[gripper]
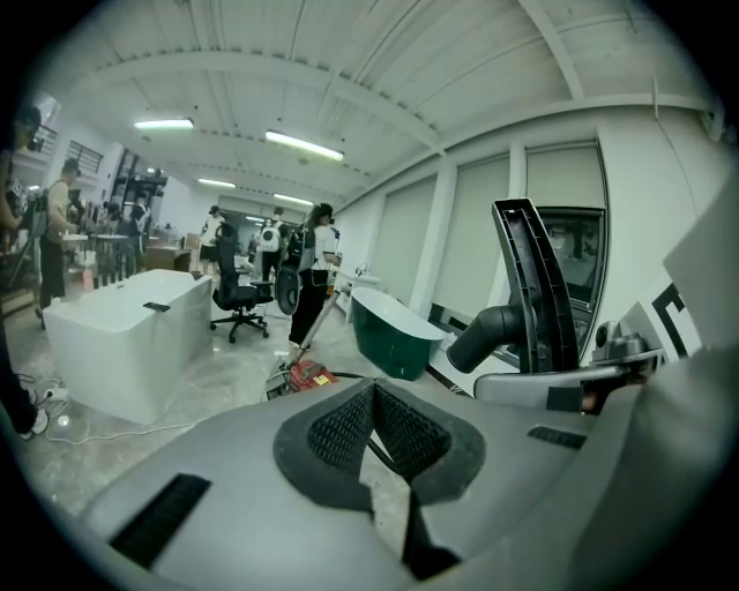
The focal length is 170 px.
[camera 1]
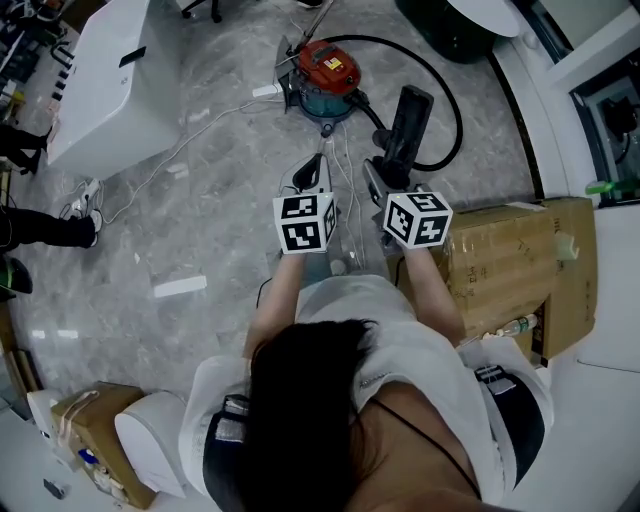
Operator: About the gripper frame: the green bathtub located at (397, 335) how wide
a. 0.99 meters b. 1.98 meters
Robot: a
